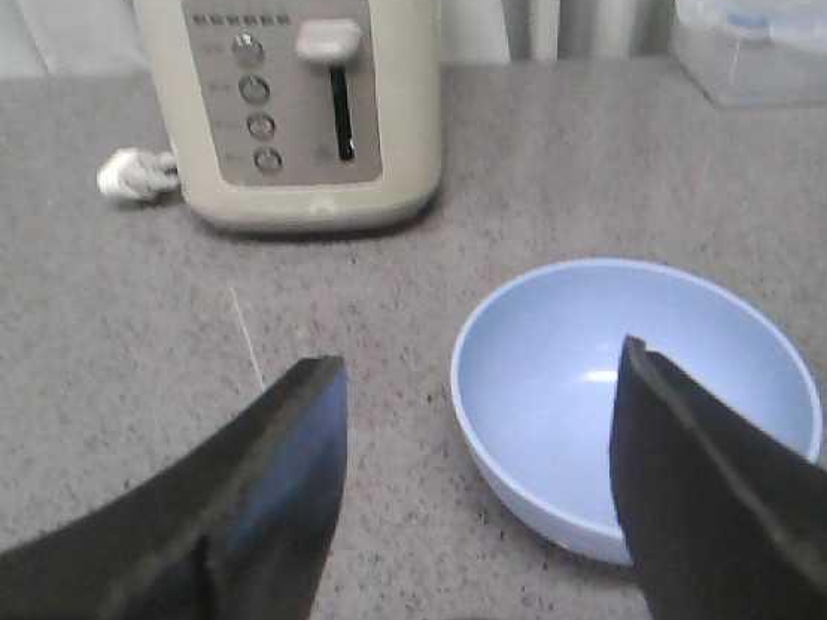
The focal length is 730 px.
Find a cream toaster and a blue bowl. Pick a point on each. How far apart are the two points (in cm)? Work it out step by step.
Cream toaster: pixel (286, 18), depth ~ 33.4 cm
Blue bowl: pixel (538, 349), depth ~ 32.7 cm
Difference in the image plane ~ 18.8 cm
Depth difference = 33.4 - 32.7 = 0.7 cm
Straight-line distance = sqrt(difference in the image plane**2 + depth difference**2) = sqrt(18.8**2 + 0.7**2) = 18.8 cm
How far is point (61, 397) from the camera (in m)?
0.34
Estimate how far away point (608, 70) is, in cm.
61.6
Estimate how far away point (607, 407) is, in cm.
32.6
